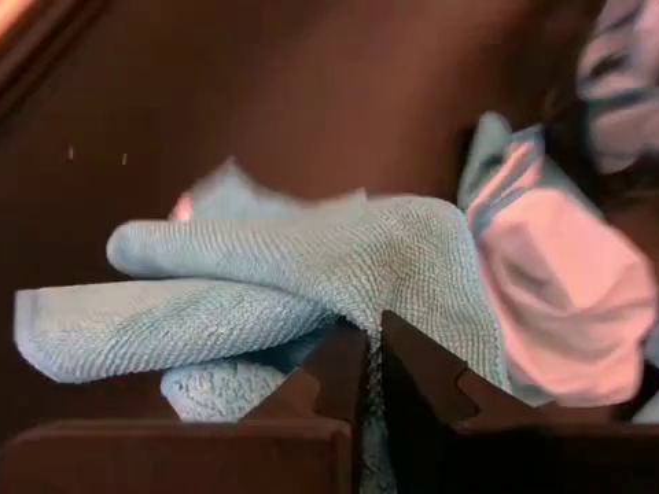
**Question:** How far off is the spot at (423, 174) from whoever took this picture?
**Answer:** About 37.6 cm.

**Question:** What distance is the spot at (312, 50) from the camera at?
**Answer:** About 35.3 cm.

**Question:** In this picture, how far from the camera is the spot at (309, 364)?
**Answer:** About 7.5 cm.

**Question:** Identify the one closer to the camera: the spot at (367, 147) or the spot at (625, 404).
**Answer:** The spot at (367, 147).

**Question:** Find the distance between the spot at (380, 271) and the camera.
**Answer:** About 10.8 cm.

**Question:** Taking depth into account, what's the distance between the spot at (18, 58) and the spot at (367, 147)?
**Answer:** About 24.4 cm.

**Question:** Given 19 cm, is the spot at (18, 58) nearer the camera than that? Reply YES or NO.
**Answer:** NO.

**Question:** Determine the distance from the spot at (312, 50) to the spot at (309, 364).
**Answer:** About 32.9 cm.

